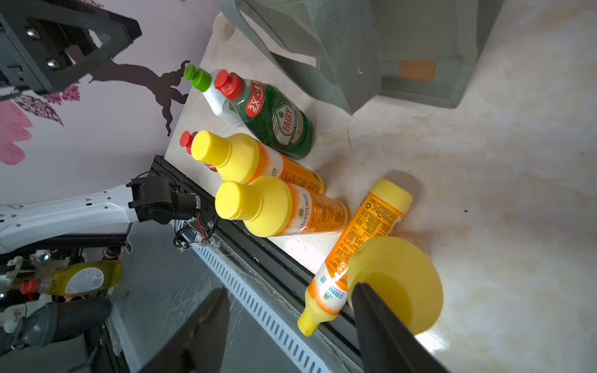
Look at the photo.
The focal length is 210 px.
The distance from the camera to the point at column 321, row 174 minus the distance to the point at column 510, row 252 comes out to 145mm.
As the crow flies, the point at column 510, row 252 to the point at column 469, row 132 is 146mm.
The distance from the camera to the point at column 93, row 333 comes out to 715mm.
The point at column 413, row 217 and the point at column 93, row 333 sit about 1045mm from each other.
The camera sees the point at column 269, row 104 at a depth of 300mm.
